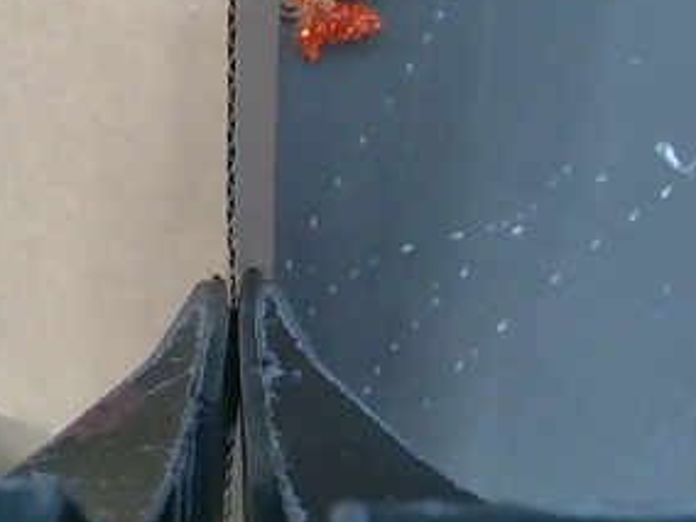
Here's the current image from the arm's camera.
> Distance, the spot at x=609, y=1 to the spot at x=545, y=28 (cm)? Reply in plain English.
They're about 2.1 cm apart.
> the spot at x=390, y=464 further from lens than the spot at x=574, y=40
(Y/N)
N
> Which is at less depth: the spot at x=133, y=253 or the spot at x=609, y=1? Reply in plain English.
I'd say the spot at x=133, y=253.
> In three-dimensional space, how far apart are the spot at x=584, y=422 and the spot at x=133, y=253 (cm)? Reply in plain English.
approx 14.8 cm
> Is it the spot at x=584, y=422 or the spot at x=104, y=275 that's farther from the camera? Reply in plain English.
The spot at x=584, y=422 is further away.
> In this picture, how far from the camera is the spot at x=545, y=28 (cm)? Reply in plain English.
30.0 cm or so.
